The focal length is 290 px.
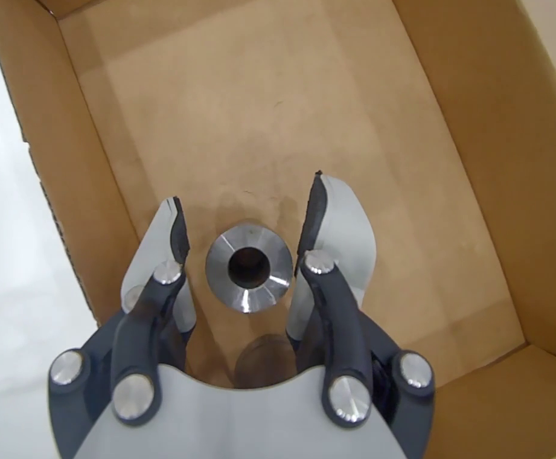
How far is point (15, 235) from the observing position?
16.5 cm

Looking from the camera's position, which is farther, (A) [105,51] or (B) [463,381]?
(B) [463,381]

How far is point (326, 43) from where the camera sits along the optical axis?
164 mm

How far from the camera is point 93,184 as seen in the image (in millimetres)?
137

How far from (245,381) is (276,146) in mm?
139

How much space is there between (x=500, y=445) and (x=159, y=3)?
0.974ft

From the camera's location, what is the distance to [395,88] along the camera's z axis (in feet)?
0.554

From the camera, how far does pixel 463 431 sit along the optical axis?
0.517 feet

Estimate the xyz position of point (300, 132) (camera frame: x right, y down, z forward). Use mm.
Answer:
(12, -57, 168)

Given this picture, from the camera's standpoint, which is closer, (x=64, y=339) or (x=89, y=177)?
(x=89, y=177)

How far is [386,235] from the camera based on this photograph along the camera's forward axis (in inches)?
6.95

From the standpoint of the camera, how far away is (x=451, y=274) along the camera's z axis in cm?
18.2

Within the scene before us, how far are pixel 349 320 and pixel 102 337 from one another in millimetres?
66

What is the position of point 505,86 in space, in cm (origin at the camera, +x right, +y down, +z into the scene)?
(10.7, -6.6, 13.1)

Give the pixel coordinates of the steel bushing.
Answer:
(250, 269)

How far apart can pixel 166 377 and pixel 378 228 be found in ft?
0.470

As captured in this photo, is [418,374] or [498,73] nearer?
[418,374]

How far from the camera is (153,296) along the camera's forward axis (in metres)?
0.080
